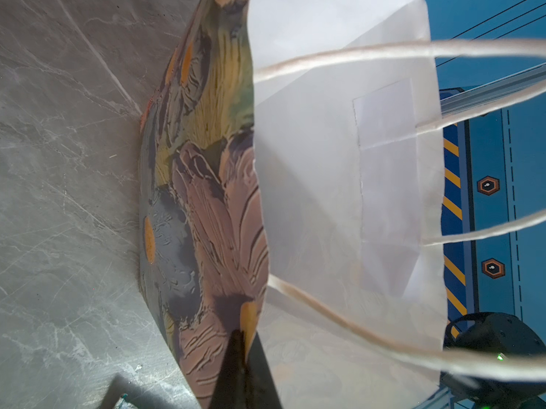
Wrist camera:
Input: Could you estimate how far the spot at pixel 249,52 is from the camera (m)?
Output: It's 0.073 metres away.
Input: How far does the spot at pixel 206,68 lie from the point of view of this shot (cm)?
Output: 9.1 centimetres, roughly.
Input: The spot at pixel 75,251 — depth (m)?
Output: That's 0.249 metres.
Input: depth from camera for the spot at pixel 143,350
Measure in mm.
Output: I'd say 285 millimetres.
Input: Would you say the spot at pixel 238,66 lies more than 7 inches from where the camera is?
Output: no
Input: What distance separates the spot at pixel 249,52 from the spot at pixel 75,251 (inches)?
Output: About 11.4 inches, straight-line.
